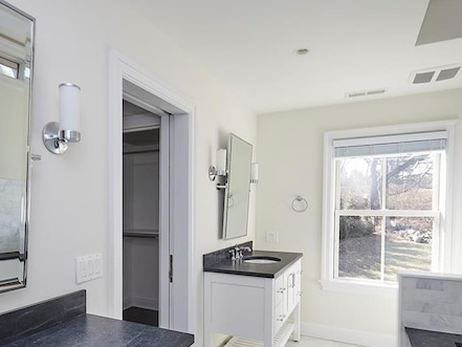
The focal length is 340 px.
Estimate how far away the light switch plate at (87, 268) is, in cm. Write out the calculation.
Endpoints: (89, 254), (89, 281)
True size ≈ 12.0 cm
Apparent size = 281 − 254 = 27 px
Depth = focal length × true size / apparent size = 340 × 12.0 / 27 = 151.1 cm
